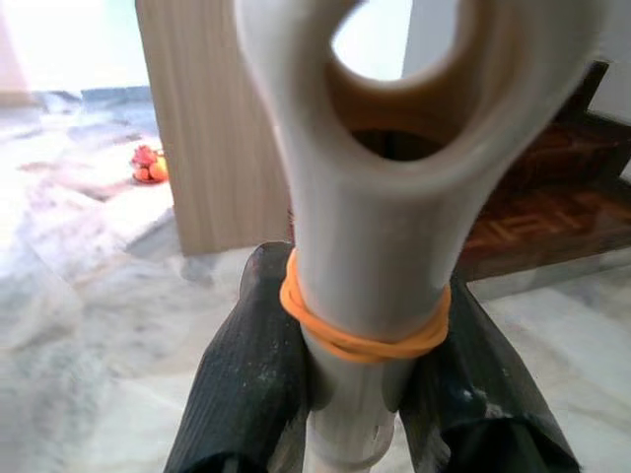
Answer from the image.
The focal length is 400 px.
**Estimate the distance from the camera to the cream handle @ (365, 256). Tell me briefly.**
Approximately 6.9cm.

**Estimate the distance from the camera to point (167, 34). Tell me briefly.**
Approximately 93.5cm.

**Estimate the distance from the camera to point (98, 432). Tell me briefly.**
Approximately 84.1cm.

**Estimate the distance from the camera to point (250, 141). Tell me briefly.**
Approximately 114.4cm.

**Estimate the distance from the camera to point (445, 110). Tell me briefly.**
Approximately 7.0cm.

**Estimate the distance from the camera to point (358, 402). Tell me briefly.**
Approximately 7.2cm.

**Give the depth of point (394, 259) relative to the camera. Tell me briefly.**
Estimated at 6.9cm.

**Depth of point (94, 343) from the viewer? Answer in a sentence.**
I'd say 100.9cm.

